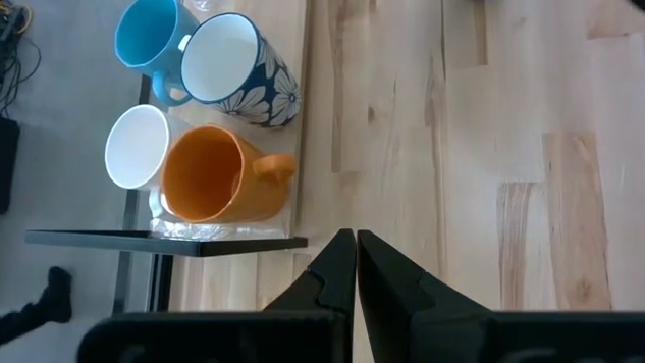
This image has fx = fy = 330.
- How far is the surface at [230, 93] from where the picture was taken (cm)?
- Looks like 27.8 cm.
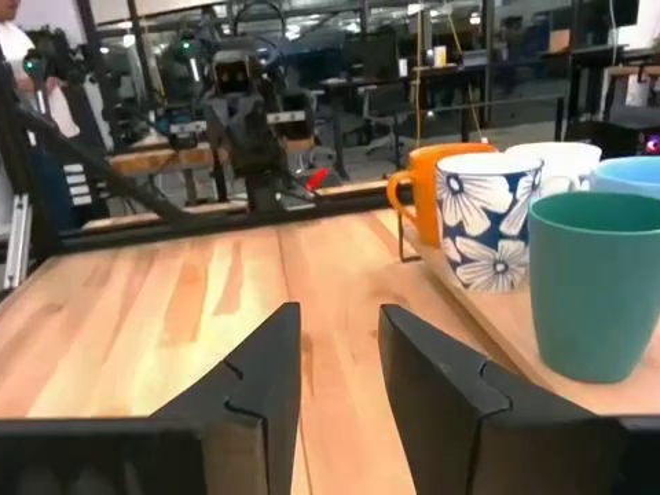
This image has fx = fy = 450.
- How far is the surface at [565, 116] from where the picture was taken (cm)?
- Looks like 452.1 cm.
